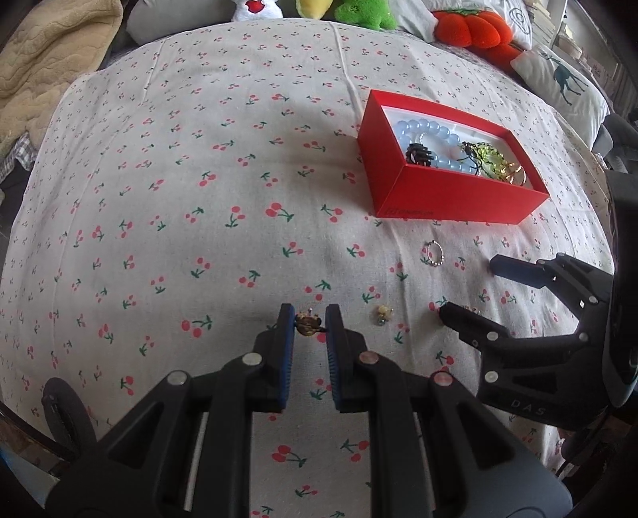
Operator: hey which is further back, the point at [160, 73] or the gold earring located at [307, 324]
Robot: the point at [160, 73]
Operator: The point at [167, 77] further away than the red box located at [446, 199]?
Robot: yes
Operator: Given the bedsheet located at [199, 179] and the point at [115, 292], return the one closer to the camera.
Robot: the point at [115, 292]
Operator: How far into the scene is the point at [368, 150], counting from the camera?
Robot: 18.2 cm
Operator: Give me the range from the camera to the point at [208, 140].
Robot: 19.2 cm
